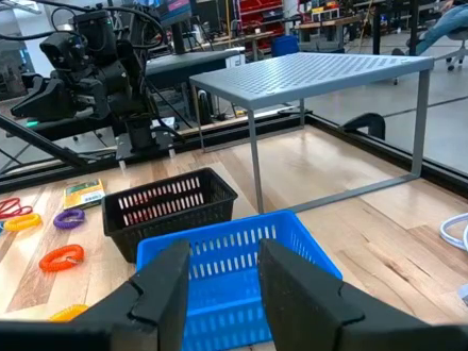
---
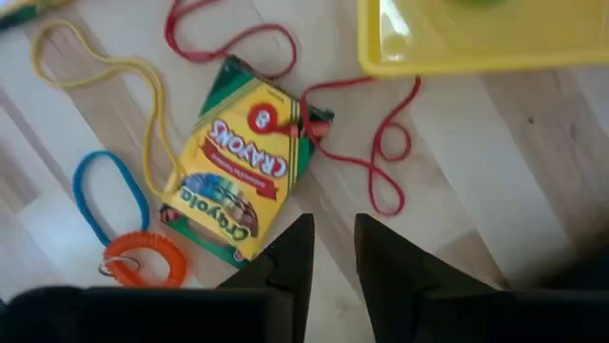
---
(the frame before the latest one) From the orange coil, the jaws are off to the right as seen in the photo.
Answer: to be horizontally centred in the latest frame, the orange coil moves right.
